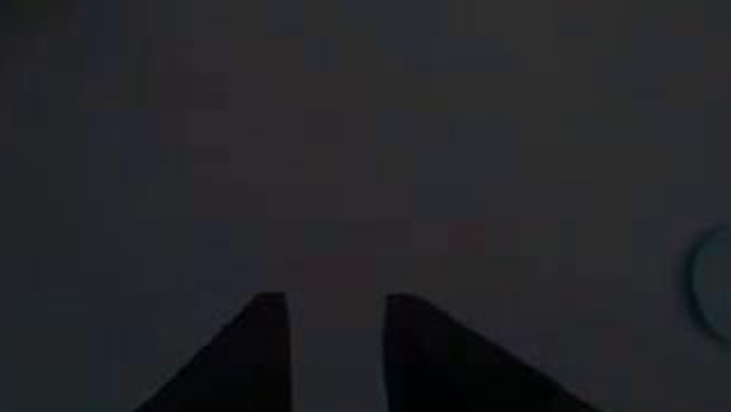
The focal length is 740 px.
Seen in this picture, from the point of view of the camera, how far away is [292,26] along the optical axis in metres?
0.213

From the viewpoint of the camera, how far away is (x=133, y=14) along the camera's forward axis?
204mm

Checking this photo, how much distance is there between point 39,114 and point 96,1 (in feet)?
0.120

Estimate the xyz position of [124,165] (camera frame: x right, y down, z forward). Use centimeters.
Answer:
(-6.8, -1.2, 20.0)

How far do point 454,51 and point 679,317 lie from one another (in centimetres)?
10.2

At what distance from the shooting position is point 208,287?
0.661ft

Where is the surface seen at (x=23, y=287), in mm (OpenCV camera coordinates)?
(-94, 22, 191)

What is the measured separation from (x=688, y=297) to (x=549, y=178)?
54 mm

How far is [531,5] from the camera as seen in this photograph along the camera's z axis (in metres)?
0.228

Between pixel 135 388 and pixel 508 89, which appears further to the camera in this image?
pixel 508 89

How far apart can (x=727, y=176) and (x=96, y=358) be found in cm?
19.2

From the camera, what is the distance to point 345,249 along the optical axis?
0.688 ft

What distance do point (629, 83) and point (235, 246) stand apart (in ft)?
0.420

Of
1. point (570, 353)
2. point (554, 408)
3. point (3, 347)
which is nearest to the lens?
point (554, 408)

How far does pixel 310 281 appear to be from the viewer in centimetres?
20.7

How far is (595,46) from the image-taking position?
0.231 m

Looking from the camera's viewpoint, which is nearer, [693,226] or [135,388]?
[135,388]

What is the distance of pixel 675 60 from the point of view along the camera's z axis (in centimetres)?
23.5

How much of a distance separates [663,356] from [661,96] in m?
0.077

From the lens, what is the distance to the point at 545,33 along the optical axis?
0.228 meters

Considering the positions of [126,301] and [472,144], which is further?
[472,144]

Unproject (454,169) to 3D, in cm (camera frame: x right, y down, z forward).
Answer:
(2.5, -1.1, 21.8)

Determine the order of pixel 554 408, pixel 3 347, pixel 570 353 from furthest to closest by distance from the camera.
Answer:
1. pixel 570 353
2. pixel 3 347
3. pixel 554 408
